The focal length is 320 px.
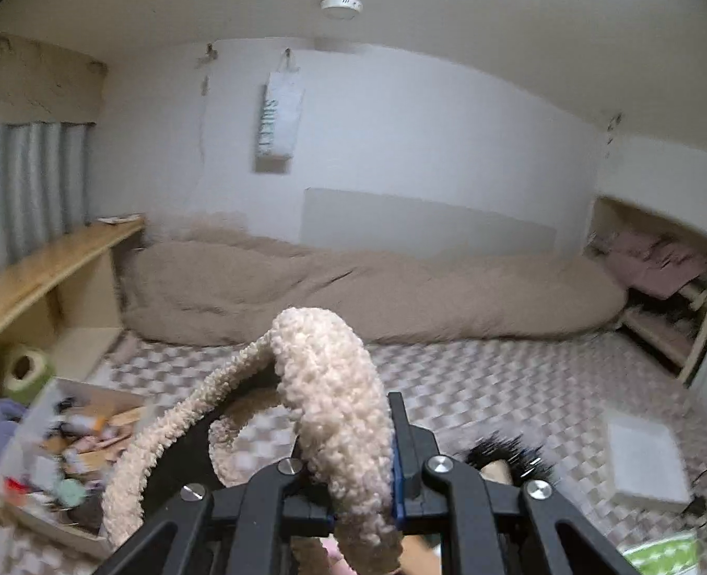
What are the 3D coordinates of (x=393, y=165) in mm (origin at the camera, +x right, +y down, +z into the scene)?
(142, -446, 1110)

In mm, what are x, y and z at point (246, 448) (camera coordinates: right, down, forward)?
(-215, 312, 552)

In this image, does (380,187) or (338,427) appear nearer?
(338,427)

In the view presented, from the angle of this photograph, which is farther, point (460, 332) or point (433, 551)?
point (460, 332)

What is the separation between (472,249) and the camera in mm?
1284

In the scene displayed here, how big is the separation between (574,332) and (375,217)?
2.957 ft

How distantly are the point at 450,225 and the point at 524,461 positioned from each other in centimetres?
102.1

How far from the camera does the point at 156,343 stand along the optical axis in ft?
2.597

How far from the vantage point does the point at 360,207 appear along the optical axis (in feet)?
3.766

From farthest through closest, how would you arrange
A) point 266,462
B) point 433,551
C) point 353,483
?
point 266,462 > point 433,551 > point 353,483

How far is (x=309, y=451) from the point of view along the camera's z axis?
7.6 cm

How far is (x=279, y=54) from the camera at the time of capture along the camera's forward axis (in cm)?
88.0

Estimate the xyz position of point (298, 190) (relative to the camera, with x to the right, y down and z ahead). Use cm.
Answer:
(-19.2, -34.5, 108.8)

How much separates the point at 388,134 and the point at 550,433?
1071mm

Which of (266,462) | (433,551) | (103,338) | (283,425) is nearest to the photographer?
(433,551)

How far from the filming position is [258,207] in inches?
42.70

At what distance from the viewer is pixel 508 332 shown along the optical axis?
1005 mm

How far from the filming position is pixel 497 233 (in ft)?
4.192

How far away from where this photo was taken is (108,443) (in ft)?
1.251

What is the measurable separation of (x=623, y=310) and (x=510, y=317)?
27.79 inches

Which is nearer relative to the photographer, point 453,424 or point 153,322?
point 453,424

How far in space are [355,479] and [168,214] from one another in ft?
3.681

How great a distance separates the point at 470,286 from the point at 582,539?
3.437 ft
